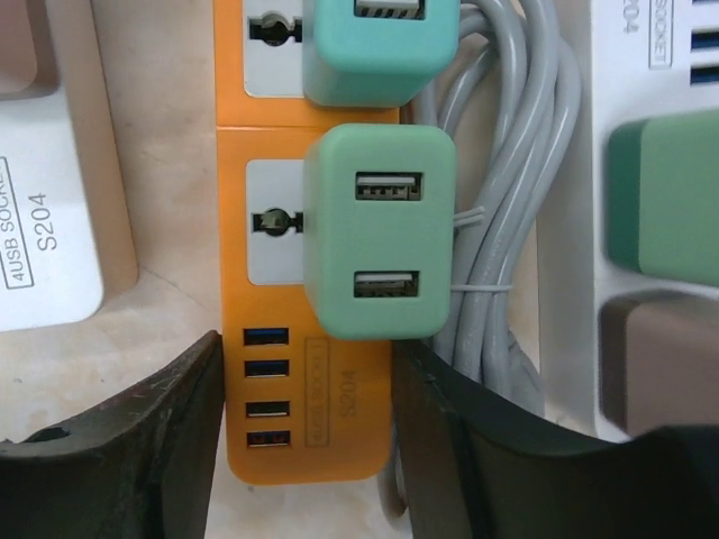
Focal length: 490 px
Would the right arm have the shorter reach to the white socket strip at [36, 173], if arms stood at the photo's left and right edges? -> no
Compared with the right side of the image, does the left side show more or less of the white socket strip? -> more
